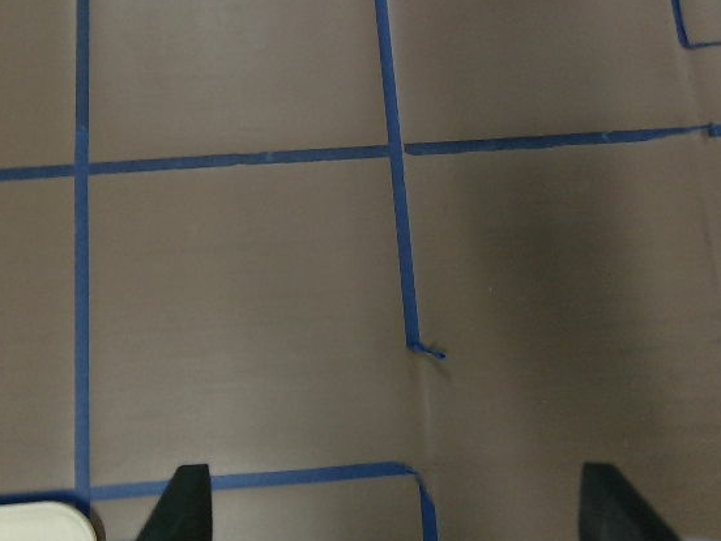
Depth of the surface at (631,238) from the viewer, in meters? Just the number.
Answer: 0.469
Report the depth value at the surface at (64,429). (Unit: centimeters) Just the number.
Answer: 43.0
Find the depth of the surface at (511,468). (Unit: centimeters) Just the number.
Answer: 43.9
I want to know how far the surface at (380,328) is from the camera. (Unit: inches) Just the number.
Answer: 17.7
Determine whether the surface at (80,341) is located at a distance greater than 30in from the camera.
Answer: no
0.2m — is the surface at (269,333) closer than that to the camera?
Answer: no
